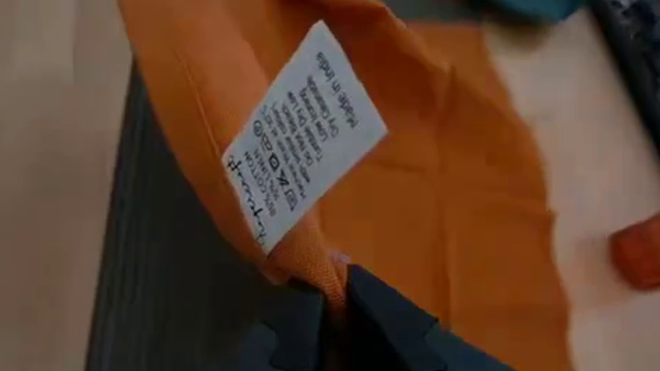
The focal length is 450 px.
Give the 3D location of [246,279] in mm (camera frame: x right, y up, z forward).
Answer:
(-60, -67, 312)

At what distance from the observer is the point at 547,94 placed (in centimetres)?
56.6

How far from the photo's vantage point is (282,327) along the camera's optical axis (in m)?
0.069

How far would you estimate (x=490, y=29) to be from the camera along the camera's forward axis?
582 mm

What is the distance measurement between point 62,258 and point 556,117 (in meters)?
0.528

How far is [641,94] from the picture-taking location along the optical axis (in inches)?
24.59

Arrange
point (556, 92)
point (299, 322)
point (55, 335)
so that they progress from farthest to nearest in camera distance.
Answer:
point (556, 92), point (55, 335), point (299, 322)

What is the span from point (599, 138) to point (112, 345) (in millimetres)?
561

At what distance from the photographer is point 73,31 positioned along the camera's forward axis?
0.355 m

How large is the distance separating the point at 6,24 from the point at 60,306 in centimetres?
23.1

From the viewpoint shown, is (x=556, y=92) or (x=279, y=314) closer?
(x=279, y=314)

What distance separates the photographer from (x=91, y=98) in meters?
0.334

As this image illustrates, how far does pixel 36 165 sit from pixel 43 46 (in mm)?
107

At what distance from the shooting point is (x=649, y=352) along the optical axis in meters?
0.434

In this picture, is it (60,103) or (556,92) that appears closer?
(60,103)

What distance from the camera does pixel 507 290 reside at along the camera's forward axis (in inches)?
14.58

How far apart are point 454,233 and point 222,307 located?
0.194 m

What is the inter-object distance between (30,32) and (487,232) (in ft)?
1.325

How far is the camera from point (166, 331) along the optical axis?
0.277 metres

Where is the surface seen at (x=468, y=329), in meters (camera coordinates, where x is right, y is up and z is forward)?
(0.101, -0.108, 0.342)

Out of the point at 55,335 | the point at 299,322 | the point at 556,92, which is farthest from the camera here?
the point at 556,92

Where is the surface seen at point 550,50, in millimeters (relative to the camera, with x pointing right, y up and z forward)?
(280, 172, 613)
